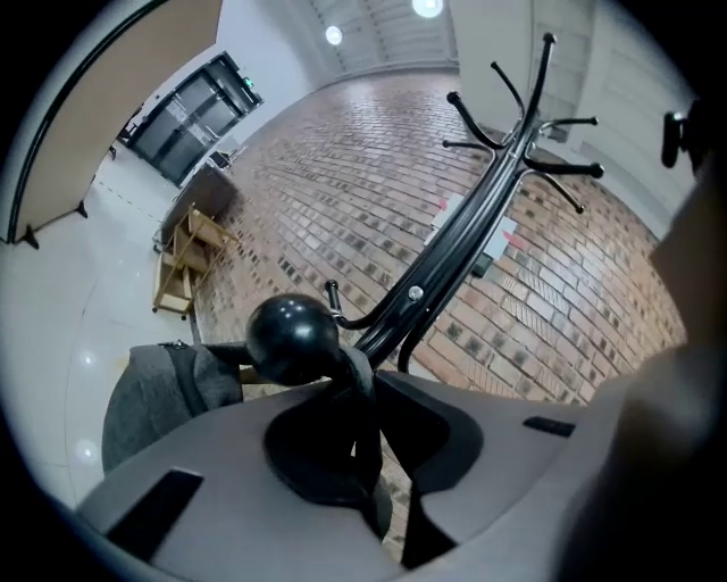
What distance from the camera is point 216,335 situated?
2.612 ft

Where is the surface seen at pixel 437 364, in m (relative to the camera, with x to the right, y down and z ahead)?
(0.209, 0.214, 0.452)

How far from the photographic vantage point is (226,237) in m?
1.068

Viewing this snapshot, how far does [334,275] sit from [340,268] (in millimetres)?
35

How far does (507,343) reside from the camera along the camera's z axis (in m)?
0.403

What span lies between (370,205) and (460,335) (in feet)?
2.109

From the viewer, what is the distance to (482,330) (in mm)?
440

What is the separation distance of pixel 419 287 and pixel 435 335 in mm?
405

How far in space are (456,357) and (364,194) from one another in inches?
30.79

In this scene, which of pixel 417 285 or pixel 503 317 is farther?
pixel 503 317

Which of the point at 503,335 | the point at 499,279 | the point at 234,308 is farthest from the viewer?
the point at 234,308

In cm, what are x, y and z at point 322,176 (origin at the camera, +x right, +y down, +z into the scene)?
(-27.3, -71.8, 95.1)

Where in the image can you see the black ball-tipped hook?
(294, 338)

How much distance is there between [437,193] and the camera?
641 mm

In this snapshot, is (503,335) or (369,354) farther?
(503,335)

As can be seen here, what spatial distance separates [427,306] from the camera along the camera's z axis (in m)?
0.142

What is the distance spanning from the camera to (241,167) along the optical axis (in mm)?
1801

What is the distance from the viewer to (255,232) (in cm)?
98.3
